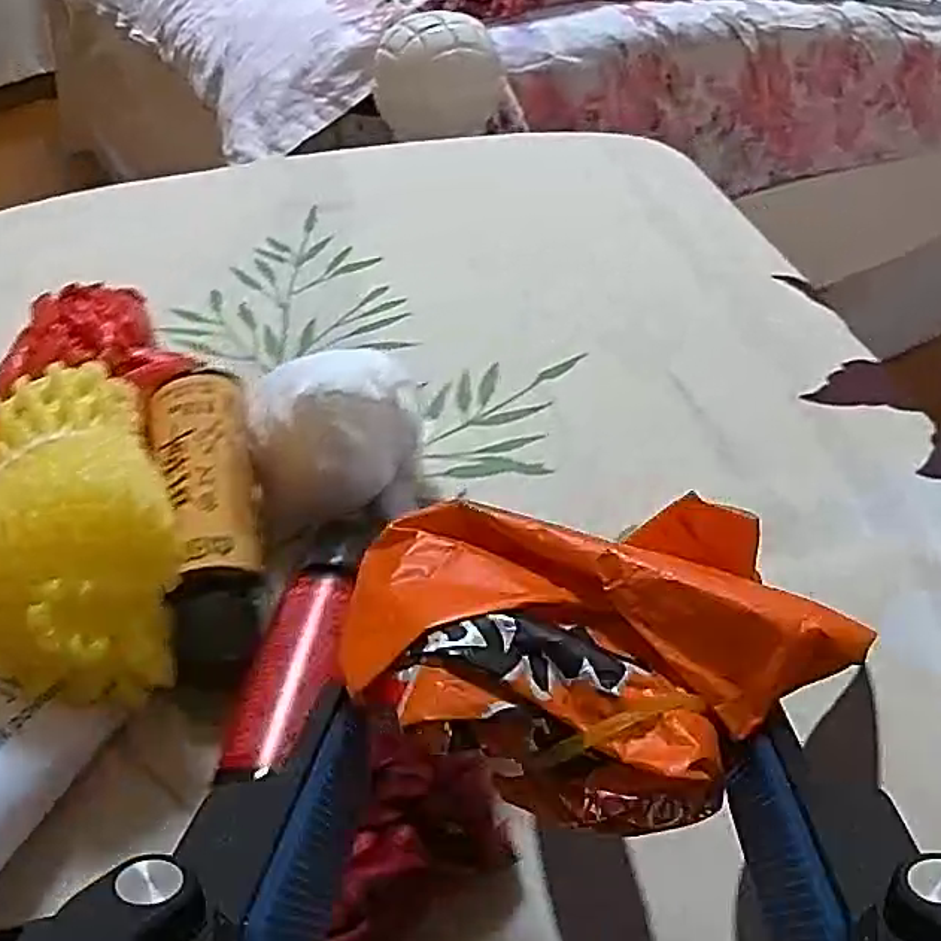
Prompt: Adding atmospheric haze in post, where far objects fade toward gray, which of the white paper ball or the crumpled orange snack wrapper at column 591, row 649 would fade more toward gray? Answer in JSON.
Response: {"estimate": "the white paper ball"}

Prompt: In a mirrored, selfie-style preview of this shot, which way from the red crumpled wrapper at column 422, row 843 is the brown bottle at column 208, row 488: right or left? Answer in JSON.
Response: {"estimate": "right"}

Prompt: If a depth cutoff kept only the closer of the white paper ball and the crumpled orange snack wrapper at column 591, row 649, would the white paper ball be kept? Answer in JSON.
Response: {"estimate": "no"}

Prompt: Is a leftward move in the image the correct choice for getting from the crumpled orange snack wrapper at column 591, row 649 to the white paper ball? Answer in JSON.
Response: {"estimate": "yes"}

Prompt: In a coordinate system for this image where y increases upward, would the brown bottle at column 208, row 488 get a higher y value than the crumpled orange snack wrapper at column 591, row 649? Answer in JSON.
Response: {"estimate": "yes"}

